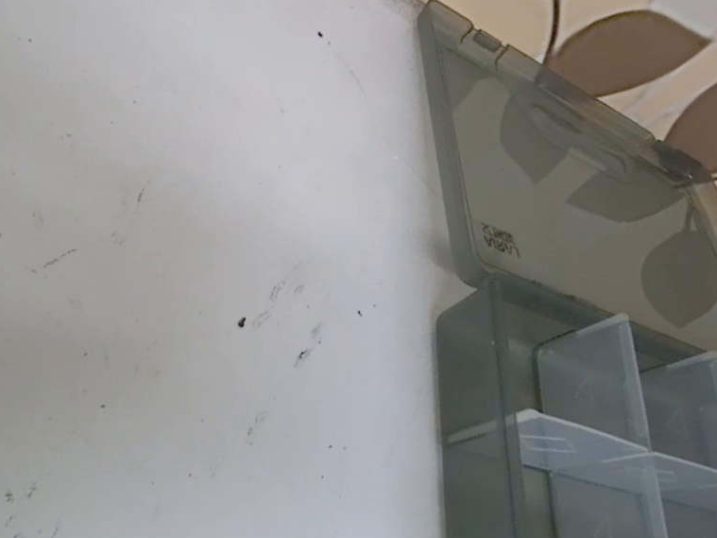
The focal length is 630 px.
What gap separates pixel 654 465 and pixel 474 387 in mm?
81

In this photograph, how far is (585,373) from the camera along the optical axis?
33.0 cm

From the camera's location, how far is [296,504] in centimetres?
25.0

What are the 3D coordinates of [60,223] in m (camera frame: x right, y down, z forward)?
(-0.118, -0.017, 0.237)

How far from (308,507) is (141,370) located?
0.085 meters

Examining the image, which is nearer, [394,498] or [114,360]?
[114,360]

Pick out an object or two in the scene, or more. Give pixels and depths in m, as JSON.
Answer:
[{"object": "open grey organizer case", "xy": [487, 407], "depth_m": 0.278}]

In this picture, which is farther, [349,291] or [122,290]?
[349,291]

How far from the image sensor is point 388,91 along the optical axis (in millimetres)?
387

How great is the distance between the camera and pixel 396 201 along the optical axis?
1.152 feet

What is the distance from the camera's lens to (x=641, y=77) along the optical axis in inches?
20.06

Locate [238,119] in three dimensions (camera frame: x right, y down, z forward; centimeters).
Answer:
(-6.1, -6.9, 30.9)

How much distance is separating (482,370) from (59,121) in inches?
8.17

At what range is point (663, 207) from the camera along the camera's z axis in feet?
1.684

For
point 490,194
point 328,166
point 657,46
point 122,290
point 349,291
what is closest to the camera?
point 122,290

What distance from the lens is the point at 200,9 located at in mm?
323

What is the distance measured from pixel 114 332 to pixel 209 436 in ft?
0.172

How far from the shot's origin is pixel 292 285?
0.289 metres
